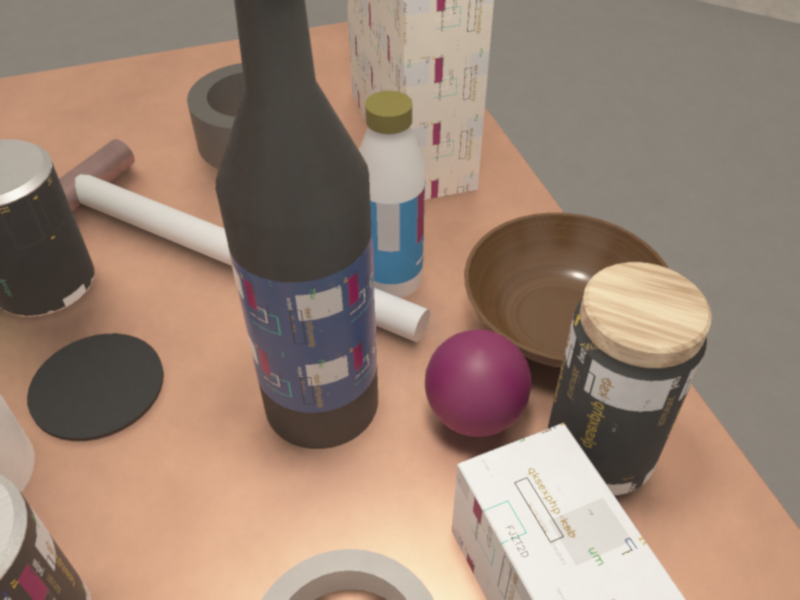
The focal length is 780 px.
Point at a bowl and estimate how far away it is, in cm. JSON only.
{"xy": [544, 276], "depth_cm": 59.1}
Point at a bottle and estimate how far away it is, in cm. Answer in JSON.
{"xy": [395, 192], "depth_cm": 51.2}
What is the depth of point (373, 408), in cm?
50.3
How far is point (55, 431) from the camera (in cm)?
49.9
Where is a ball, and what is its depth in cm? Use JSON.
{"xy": [477, 383], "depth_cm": 45.5}
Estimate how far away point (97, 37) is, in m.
2.345
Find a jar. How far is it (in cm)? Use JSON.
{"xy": [630, 368], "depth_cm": 38.5}
